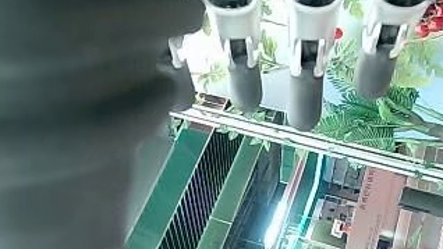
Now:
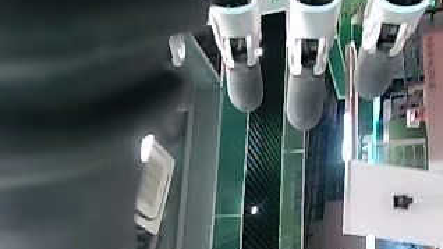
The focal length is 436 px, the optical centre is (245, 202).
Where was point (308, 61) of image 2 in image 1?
on the gripper
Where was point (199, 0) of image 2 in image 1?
on the gripper
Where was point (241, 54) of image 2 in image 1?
on the gripper
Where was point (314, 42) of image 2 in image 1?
on the gripper
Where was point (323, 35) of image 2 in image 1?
on the gripper
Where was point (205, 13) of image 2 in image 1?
on the gripper
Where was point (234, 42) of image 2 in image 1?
on the gripper
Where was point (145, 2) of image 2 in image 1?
on the gripper
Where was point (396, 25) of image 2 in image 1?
on the gripper
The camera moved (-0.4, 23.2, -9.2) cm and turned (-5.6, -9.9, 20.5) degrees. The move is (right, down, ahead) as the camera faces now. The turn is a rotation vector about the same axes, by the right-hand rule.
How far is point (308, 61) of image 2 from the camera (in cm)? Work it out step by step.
Match in image 1: it moves with the camera, so can't triangulate
Estimated depth: about 16.1 cm
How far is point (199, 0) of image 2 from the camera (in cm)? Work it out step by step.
Match in image 1: it moves with the camera, so can't triangulate
Estimated depth: about 6.8 cm
